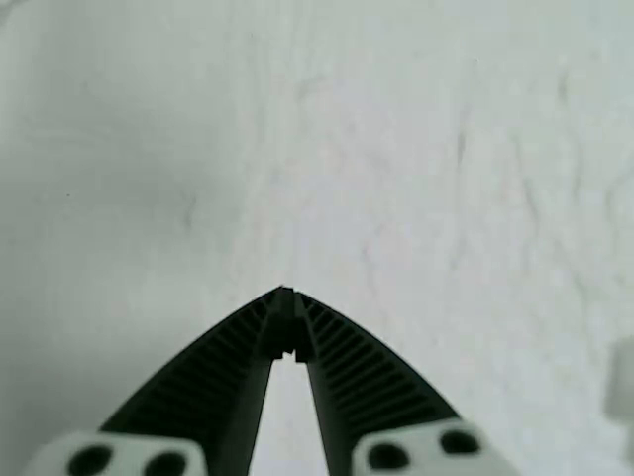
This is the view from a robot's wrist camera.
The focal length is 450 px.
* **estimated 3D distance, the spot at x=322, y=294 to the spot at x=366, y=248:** 3 cm
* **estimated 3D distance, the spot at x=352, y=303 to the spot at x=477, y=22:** 12 cm
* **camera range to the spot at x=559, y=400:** 18 cm
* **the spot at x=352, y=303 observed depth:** 19 cm
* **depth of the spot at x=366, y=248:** 19 cm
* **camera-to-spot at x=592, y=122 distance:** 18 cm
